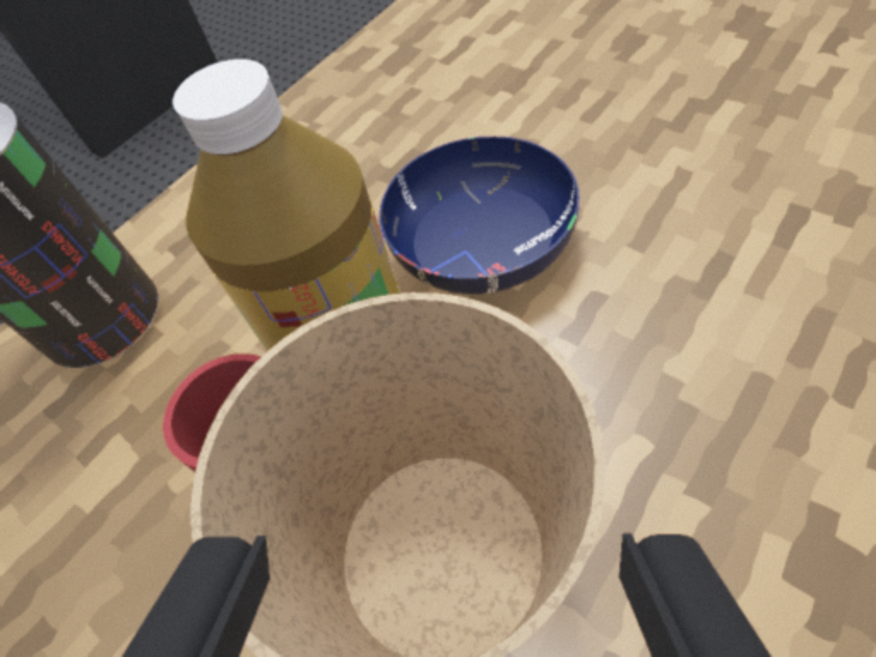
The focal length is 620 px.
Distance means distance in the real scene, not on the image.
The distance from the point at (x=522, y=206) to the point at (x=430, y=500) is 17 centimetres.
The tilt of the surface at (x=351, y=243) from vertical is 0 deg.
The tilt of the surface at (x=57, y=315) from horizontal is 90 deg.
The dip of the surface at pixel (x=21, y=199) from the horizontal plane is 90 deg.
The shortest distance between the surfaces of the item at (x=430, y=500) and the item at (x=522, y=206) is 7 centimetres.
